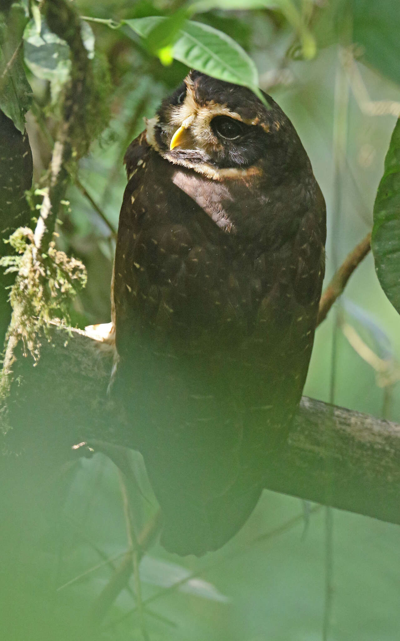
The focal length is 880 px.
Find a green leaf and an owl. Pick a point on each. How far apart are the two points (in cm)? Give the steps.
Green leaf: pixel (207, 52), depth ≈ 51.7 cm
Owl: pixel (215, 301), depth ≈ 63.0 cm
Difference across the image ≈ 14.5 cm
Depth difference = 63.0 − 51.7 = 11.3 cm
Distance = √(difference across the image² + depth difference²) = √(14.5² + 11.3²) = 18.4 cm
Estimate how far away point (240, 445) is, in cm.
66.2
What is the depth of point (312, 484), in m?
0.692
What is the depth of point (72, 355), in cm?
63.5
